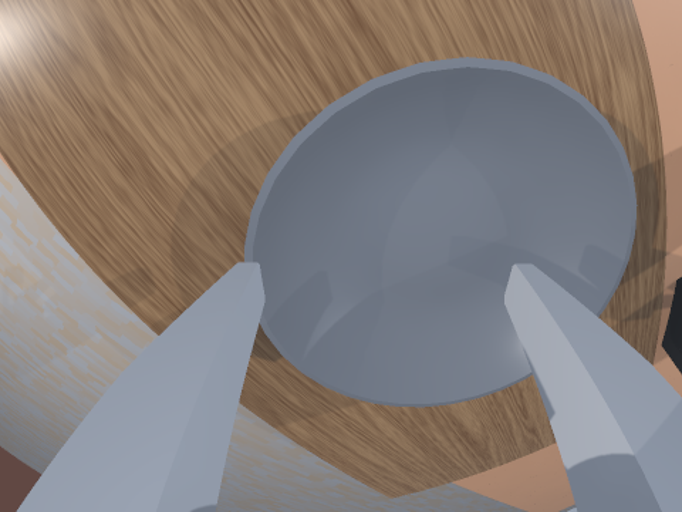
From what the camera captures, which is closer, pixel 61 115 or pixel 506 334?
pixel 61 115

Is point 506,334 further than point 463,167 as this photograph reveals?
Yes

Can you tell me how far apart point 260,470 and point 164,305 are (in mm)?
1857

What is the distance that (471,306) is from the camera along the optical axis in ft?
0.61

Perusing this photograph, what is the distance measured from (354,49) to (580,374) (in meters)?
0.13

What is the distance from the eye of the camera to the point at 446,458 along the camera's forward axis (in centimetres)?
29.9

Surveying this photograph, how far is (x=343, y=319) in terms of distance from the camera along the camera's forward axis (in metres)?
0.18

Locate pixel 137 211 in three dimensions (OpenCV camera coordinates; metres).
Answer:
(-0.101, -0.022, 0.159)

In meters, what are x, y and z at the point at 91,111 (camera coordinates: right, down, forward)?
(-0.115, -0.066, 0.131)

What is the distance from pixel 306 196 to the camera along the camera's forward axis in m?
0.14

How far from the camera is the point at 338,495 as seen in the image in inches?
73.35

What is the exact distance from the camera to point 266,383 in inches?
9.00

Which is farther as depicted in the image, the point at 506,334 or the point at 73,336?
the point at 73,336

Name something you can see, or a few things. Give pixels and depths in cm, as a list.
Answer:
- bowl (436, 228): 16.0 cm

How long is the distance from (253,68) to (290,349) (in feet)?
0.39

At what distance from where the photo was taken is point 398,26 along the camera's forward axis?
4.60 inches

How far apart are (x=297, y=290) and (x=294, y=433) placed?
166 millimetres

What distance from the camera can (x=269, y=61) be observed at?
0.409ft
